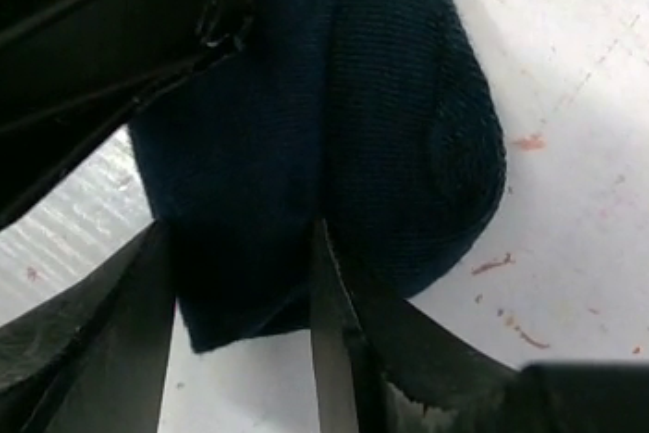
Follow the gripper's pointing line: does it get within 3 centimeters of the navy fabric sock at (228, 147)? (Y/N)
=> Y.
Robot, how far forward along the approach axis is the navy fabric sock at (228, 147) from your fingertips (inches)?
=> 0.5 inches.
